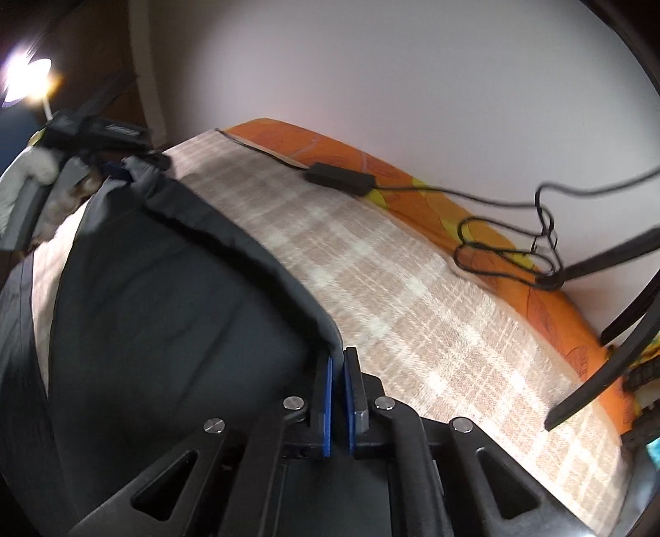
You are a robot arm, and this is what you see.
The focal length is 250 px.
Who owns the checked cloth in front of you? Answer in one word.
Unknown
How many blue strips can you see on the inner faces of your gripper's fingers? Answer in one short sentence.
There are two blue strips.
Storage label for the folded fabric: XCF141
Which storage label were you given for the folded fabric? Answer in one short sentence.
The storage label is XCF141.
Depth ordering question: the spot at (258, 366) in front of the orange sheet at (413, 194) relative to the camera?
Yes.
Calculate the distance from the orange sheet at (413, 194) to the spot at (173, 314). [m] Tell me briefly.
About 0.22 m, straight-line.
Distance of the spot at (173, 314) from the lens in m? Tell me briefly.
Its depth is about 0.14 m.
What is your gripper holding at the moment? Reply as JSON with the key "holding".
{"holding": "dark grey fabric"}
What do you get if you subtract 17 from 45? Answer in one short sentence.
Subtracting 17 from 45 gives 28.
